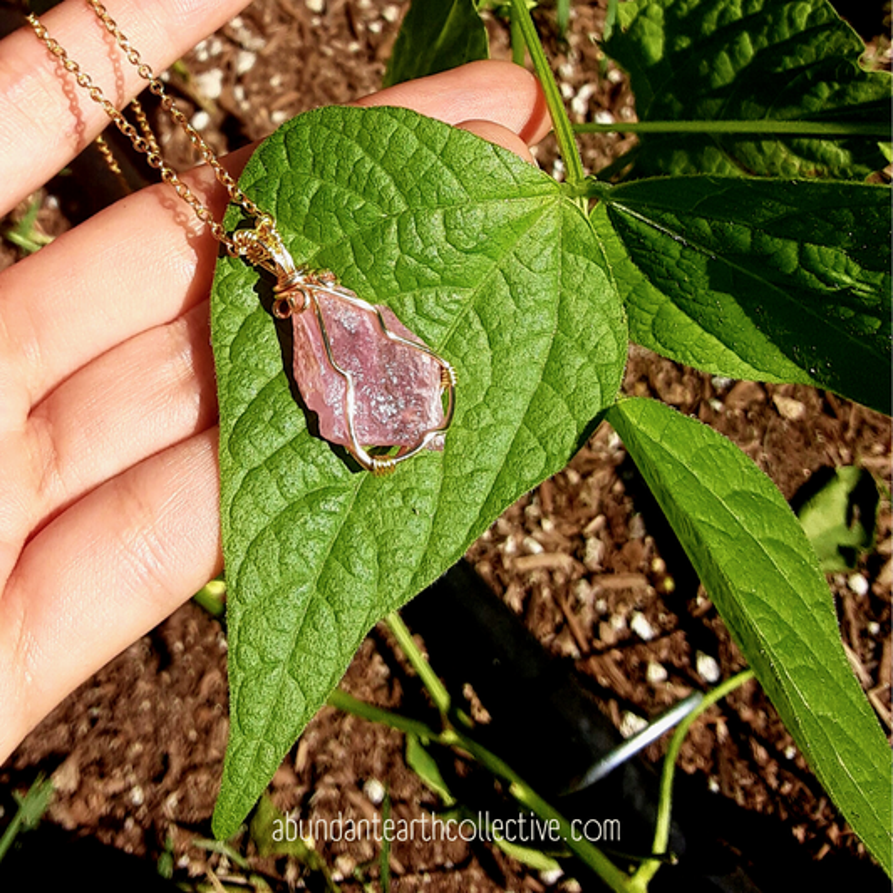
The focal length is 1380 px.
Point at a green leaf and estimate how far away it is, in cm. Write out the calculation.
Pixel: (453, 299)
Endpoints: (227, 831), (483, 143)
Apparent span = sqrt((483 - 227)^2 + (831 - 143)^2) = 734 px
Physical span ≈ 9.4 cm
Depth = focal length * physical span / apparent span = 1380 * 9.4 / 734 = 17.7 cm
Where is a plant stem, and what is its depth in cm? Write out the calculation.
Pixel: (741, 128)
Endpoints: (573, 124), (888, 131)
Apparent span = sqrt((888 - 573)^2 + (131 - 124)^2) = 315 px
Physical span ≈ 4.3 cm
Depth = focal length * physical span / apparent span = 1380 * 4.3 / 315 = 18.8 cm
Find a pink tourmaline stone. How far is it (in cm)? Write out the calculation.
Pixel: (374, 376)
Endpoints: (295, 312), (443, 448)
Apparent span = sqrt((443 - 295)^2 + (448 - 312)^2) = 201 px
Physical span ≈ 2.7 cm
Depth = focal length * physical span / apparent span = 1380 * 2.7 / 201 = 18.5 cm
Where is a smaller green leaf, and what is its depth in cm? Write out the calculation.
Pixel: (841, 516)
Endpoints: (830, 572), (851, 466)
Apparent span = sqrt((851 - 830)^2 + (572 - 466)^2) = 108 px
Physical span ≈ 2.0 cm
Depth = focal length * physical span / apparent span = 1380 * 2.0 / 108 = 25.6 cm
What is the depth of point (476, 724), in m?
0.250
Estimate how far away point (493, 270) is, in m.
0.181
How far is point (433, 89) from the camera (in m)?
0.214
